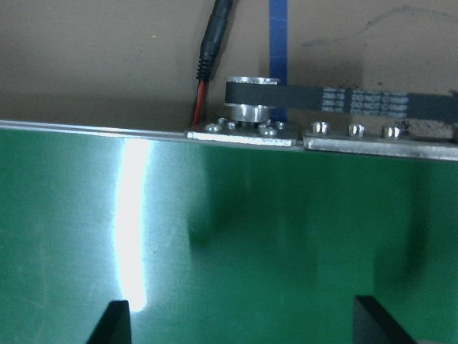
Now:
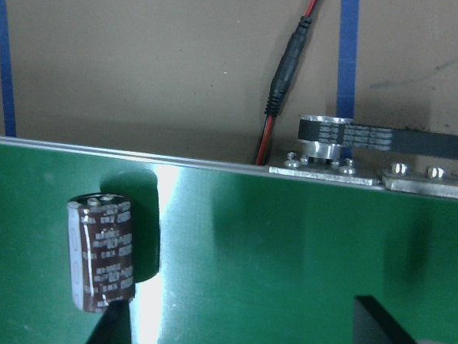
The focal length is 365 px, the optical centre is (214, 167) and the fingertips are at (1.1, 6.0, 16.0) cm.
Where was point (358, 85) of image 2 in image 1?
[290, 45]
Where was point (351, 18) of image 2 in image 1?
out of view
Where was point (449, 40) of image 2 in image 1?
out of view
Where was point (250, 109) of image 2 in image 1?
[182, 75]
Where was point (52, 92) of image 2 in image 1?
out of view
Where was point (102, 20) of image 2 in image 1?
out of view
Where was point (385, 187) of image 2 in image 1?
[304, 146]
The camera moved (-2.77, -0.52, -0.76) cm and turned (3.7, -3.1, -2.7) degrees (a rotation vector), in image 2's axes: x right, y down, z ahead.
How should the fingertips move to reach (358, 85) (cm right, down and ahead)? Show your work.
Same point in image 1: (290, 45)
Lens distortion: small
Corrected for the turn = (290, 45) rotated by (-3.7, 3.1, 2.7) degrees = (314, 73)
Parallax in x = 314 − 358 = -44 px
Pixels from centre = 314 − 214 = 100 px
Depth = (focal length × move right − pixels from centre × move ahead) / parallax = (365 × (-2.77) − 100 × (-0.76)) / (-44) = (-1011.05 − (-76)) / (-44) = -935.05 / (-44) = 21.3 cm
Right of the camera = (x − centre x) × depth / focal length = (358 − 214) × 21.3 / 365 = 8.4 cm
Down from the camera = (y − centre y) × depth / focal length = (85 − 167) × 21.3 / 365 = -4.8 cm
Offset = (right, down, depth) − fingertips = (8.4, -4.8, 21.3) − (1.1, 6.0, 16.0) = (7.3, -10.8, 5.3) cm
Would the fingertips close on that exact spot? no
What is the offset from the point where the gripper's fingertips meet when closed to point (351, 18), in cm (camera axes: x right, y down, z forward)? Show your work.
Same point in image 1: out of view, so can't triangulate
Depth ≈ 21.2 cm
Right of the camera = (x − centre x) × depth / focal length = (351 − 214) × 21.2 / 365 = 8.0 cm
Down from the camera = (y − centre y) × depth / focal length = (18 − 167) × 21.2 / 365 = -8.7 cm
Offset = (right, down, depth) − fingertips = (8.0, -8.7, 21.2) − (1.1, 6.0, 16.0) = (6.9, -14.7, 5.2) cm
Would the fingertips close on that exact spot? no
